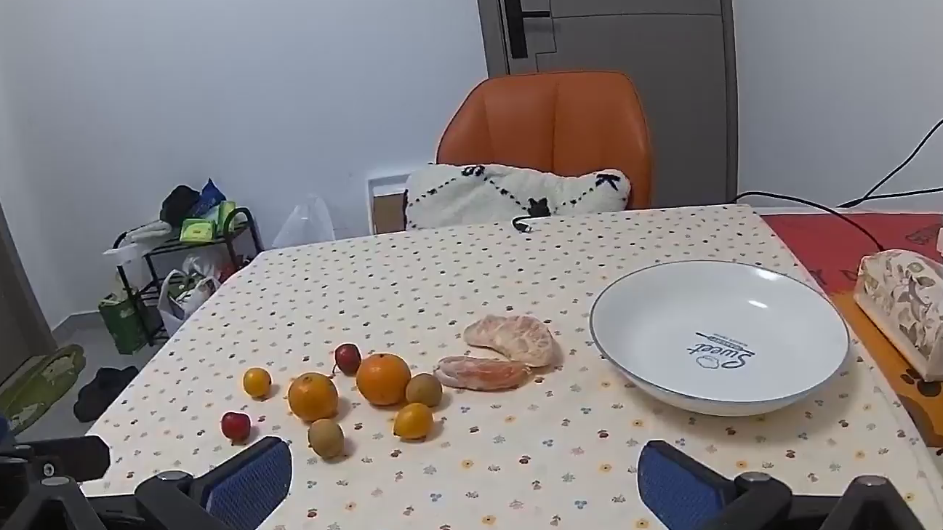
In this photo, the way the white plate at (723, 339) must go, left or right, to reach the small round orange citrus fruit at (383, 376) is left.
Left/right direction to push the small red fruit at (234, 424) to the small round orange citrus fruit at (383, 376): right.
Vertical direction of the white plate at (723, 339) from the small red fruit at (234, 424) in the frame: up
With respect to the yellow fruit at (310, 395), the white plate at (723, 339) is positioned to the right in the frame.
